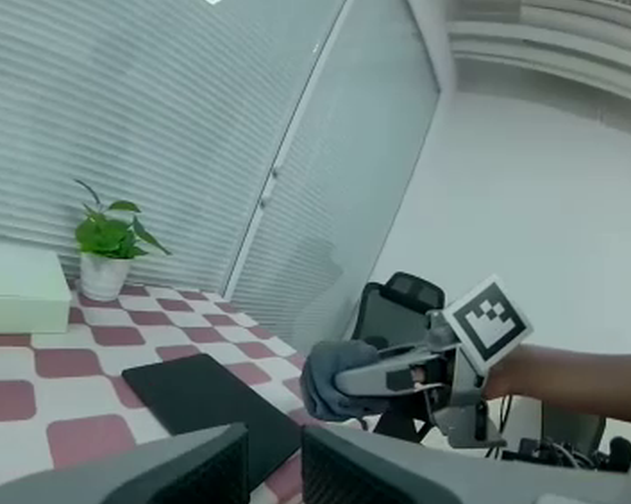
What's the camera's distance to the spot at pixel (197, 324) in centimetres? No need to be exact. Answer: 54
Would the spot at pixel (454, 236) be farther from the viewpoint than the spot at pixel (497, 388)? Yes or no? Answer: yes
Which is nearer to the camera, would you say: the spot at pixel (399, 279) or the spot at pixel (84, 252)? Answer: spot at pixel (84, 252)
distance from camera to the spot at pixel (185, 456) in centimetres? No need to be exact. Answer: 6
